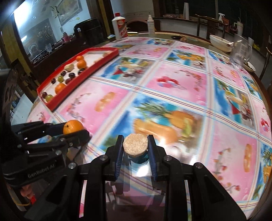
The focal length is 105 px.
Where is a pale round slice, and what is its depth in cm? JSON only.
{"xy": [135, 145], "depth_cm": 10.1}
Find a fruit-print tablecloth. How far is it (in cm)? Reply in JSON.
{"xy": [170, 88], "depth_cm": 20.0}
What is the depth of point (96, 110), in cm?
18.8
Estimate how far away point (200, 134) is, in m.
0.133
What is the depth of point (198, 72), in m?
0.227
